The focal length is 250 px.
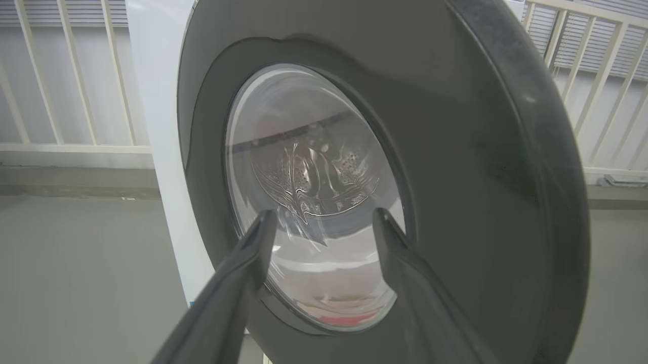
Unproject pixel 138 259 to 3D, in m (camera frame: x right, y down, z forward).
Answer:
(-0.591, 0.209, 0.764)

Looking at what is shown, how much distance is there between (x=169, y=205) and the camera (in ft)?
1.434

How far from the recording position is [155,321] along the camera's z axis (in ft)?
1.961

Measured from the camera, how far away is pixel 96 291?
25.13 inches

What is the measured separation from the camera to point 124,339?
54.6 cm

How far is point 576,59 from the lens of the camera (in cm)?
117.5

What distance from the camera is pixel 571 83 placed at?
122.5cm

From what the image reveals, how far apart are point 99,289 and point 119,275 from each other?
0.060 meters

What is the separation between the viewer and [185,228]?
0.456m

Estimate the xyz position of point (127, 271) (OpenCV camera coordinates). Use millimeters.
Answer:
(-591, 232, 716)

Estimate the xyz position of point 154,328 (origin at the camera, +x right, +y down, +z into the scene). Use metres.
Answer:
(-0.412, 0.328, 0.580)

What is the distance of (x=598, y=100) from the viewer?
1.246 m

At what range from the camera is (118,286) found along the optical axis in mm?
667
